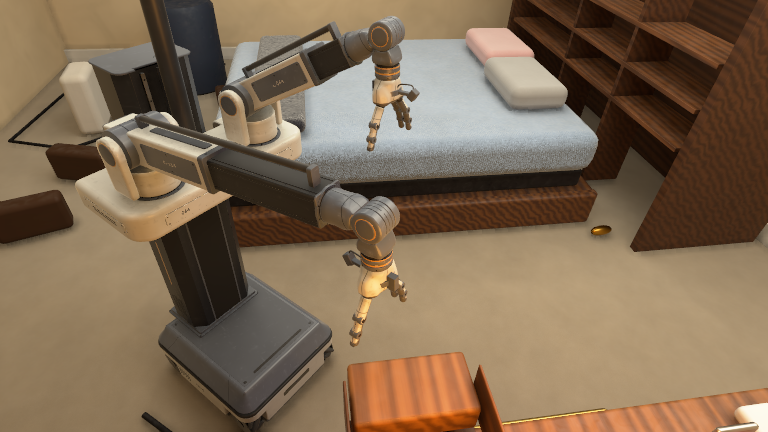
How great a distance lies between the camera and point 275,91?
1.206 metres

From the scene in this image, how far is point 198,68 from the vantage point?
12.624ft

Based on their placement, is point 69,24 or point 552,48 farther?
point 69,24

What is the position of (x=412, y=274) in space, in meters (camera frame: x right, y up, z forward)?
(0.153, -0.313, 2.430)

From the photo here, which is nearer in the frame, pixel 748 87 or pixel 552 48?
pixel 748 87

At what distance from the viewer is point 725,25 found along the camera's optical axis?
2699 millimetres

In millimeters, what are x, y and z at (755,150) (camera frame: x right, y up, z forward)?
(1853, 327, 2263)

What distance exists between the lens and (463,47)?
348.2 centimetres

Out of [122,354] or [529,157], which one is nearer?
[122,354]

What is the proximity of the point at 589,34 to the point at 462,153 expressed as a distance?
4.608 ft

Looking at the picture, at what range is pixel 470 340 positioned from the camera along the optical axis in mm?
2118

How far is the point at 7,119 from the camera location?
3.505 meters

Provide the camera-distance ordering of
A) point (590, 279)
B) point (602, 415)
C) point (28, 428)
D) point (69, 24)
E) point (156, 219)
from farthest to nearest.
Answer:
point (69, 24) → point (590, 279) → point (28, 428) → point (156, 219) → point (602, 415)

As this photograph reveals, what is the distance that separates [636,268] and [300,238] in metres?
1.883

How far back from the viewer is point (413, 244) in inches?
102.85

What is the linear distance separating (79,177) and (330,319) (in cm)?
200.2

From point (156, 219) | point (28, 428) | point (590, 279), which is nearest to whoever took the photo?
point (156, 219)

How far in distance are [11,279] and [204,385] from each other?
1389mm

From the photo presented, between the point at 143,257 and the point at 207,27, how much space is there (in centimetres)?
220.6

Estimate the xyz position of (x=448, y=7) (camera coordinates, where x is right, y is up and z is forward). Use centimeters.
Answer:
(67.0, 216.7, 471.5)

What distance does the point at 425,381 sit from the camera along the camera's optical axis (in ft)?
3.101

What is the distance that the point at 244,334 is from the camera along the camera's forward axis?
179.1 centimetres

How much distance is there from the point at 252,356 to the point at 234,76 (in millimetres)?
1917
